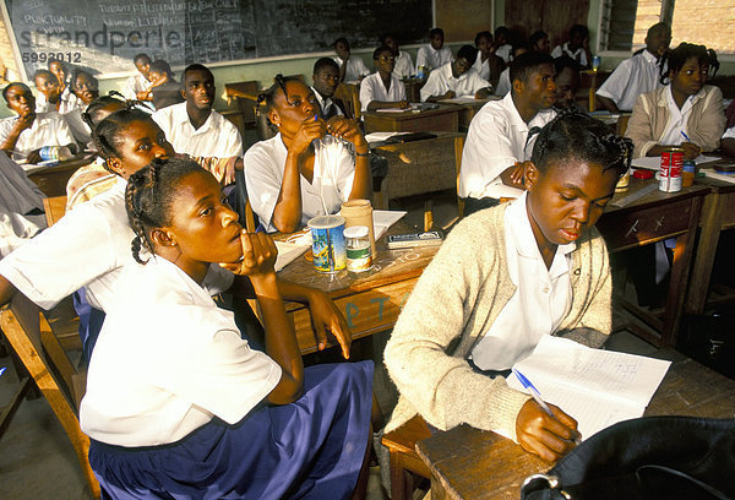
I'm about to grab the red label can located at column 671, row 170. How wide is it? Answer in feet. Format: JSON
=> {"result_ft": 0.2}
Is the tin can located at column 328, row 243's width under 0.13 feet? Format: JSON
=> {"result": false}
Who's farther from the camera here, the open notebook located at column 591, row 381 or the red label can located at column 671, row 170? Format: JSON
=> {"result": "red label can"}
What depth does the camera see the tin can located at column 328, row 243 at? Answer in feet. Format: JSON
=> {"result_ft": 5.2}
